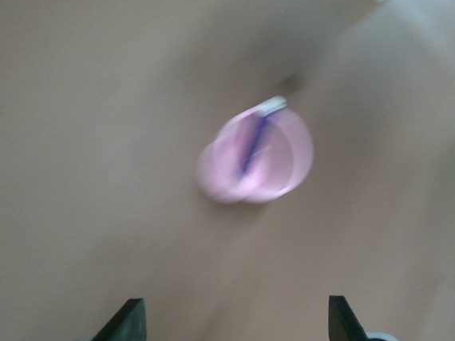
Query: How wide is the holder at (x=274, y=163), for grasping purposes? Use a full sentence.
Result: To fit around the holder at (x=274, y=163), the fingers should spread 11.7 centimeters.
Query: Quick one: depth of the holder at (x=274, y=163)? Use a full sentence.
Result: Looking through the camera, the holder at (x=274, y=163) is about 40.4 centimeters away.
